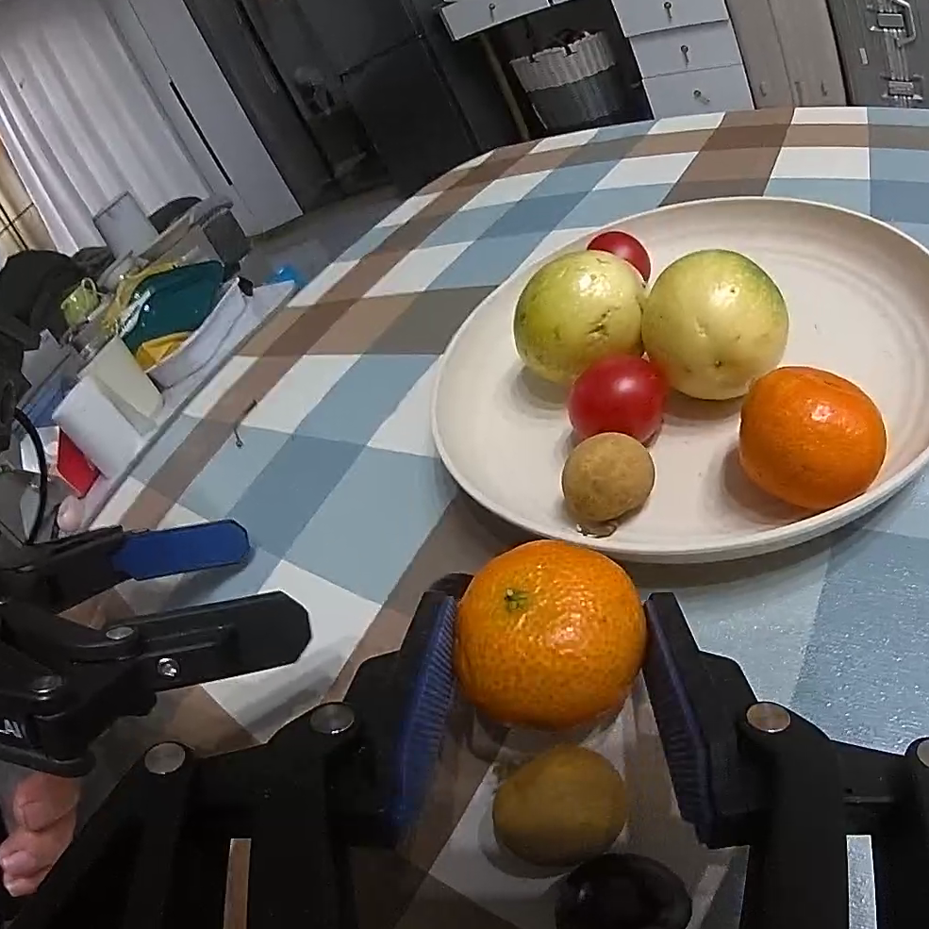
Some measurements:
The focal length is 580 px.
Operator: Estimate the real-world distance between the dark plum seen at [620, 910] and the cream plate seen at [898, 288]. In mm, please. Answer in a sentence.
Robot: As the crow flies, the dark plum seen at [620, 910] to the cream plate seen at [898, 288] is 221 millimeters.
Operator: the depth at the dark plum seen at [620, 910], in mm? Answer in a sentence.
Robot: From the viewpoint of this photo, the dark plum seen at [620, 910] is 86 millimeters away.
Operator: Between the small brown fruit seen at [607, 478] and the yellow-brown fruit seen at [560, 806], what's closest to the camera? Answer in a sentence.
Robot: Measured from the camera, the closer of the small brown fruit seen at [607, 478] and the yellow-brown fruit seen at [560, 806] is the yellow-brown fruit.
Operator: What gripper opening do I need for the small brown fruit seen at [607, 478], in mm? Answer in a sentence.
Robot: A gripper closing on the small brown fruit seen at [607, 478] needs an opening of about 29 millimeters.
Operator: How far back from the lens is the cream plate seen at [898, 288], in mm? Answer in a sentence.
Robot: The camera sees the cream plate seen at [898, 288] at a depth of 187 millimeters.
